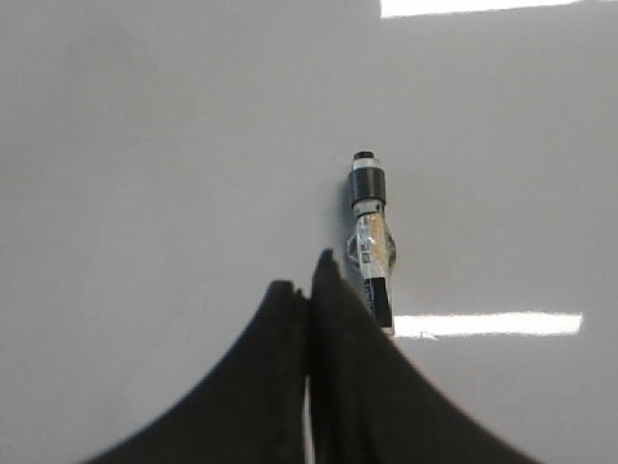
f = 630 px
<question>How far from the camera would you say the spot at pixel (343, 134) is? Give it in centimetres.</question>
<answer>41.6 cm.</answer>
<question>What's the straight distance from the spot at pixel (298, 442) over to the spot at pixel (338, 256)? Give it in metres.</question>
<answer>0.322 m.</answer>
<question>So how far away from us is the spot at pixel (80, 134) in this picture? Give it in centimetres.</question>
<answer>42.5 cm.</answer>
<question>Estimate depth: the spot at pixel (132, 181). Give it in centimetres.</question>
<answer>41.5 cm.</answer>
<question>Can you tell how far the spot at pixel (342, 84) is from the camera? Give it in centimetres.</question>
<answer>42.5 cm.</answer>
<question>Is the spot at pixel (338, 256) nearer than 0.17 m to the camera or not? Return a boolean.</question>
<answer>False</answer>
